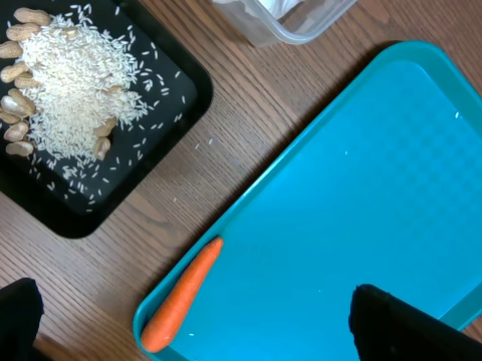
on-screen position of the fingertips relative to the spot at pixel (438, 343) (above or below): above
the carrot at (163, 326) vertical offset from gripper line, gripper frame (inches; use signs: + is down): +7.8
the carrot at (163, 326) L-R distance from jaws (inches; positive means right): -1.3
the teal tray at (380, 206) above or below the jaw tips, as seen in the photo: above
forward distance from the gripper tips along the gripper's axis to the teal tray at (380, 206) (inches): 8.8
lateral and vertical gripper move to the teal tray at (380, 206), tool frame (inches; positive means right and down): (+7.6, +4.0)
